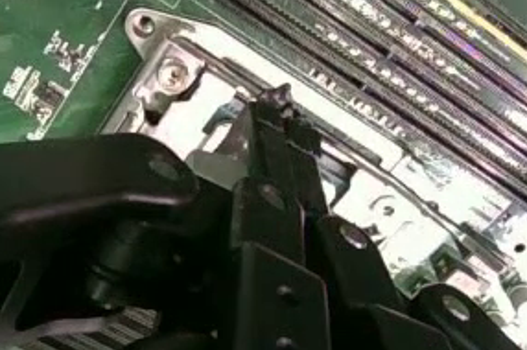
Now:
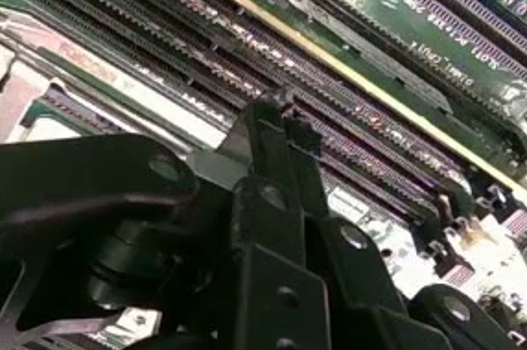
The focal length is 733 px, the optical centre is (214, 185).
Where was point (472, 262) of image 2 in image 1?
out of view
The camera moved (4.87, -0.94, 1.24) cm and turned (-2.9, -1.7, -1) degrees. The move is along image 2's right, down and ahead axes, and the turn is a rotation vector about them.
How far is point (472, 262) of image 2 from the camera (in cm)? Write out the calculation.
Same point in image 1: out of view, so can't triangulate
Estimated depth ≈ 17.7 cm
